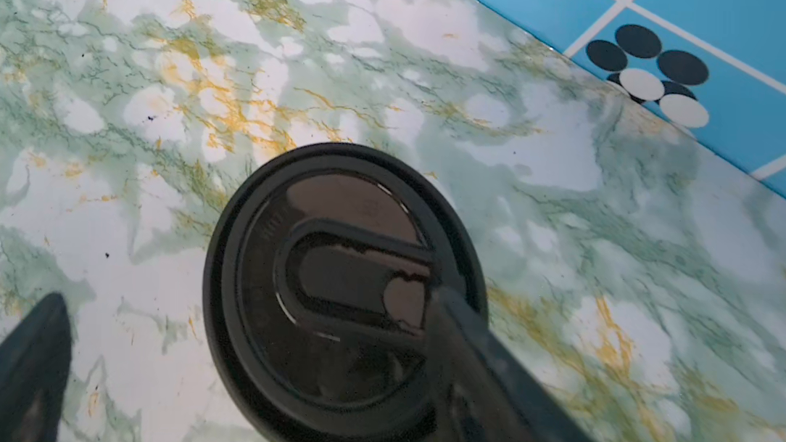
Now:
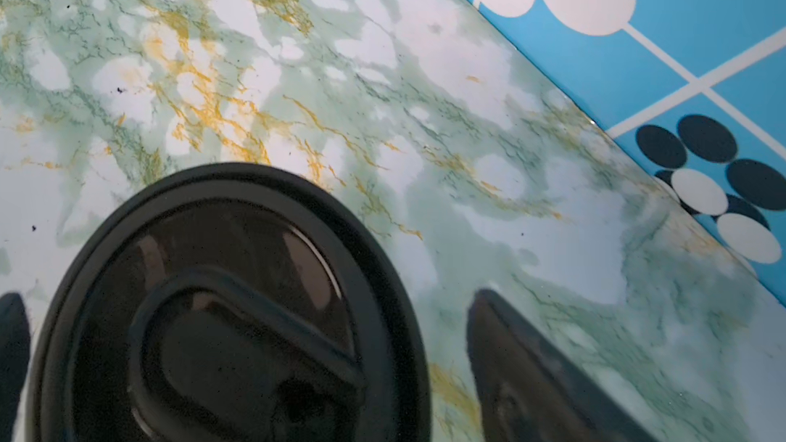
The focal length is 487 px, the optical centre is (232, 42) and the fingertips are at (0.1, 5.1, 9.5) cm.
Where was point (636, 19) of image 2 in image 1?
out of view
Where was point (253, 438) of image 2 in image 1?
[381, 313]
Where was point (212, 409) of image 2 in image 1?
[348, 303]
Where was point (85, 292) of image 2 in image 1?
[233, 271]
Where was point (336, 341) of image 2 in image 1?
[413, 240]
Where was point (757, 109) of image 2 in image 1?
[669, 11]
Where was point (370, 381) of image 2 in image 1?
[442, 260]
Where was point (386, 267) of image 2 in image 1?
[432, 190]
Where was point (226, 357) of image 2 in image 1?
[344, 270]
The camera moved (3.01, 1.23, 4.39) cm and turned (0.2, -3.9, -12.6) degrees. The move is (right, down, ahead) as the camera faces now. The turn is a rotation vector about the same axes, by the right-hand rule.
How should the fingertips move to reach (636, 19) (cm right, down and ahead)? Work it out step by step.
Match in image 1: out of view, so can't triangulate
Depth ≈ 25.0 cm
Right of the camera = (x - centre x) · depth / focal length = (636 - 232) · 25.0 / 487 = 20.7 cm
Down from the camera = (y - centre y) · depth / focal length = (19 - 42) · 25.0 / 487 = -1.2 cm
From the fingertips = (right, down, depth) - fingertips = (20.7, -1.2, 25.0) - (0.1, 5.1, 9.5) = (20.6, -6.3, 15.5) cm
If I closed now, would that point be between the fingertips? no
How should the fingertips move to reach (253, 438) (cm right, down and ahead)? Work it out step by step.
Match in image 1: (381, 313)
Lens distortion: small
Without the rotation = (381, 313) rotated by (-0.2, 3.9, 12.6) degrees = (353, 351)
Shift in x = 353 - 253 = 100 px
Pixels from centre = 353 - 232 = 121 px
Depth = (focal length · move right - pixels from centre · move ahead) / shift = (487 · 3.01 - 121 · 4.39) / 100 = (1465.87 - 531.19) / 100 = 934.68 / 100 = 9.3 cm
Right of the camera ≈ 0.4 cm
Down from the camera ≈ 7.0 cm
From the fingertips = (right, down, depth) - fingertips = (0.4, 7.0, 9.3) - (0.1, 5.1, 9.5) = (0.3, 1.9, -0.2) cm
If I closed now, would that point be between the fingertips? maybe
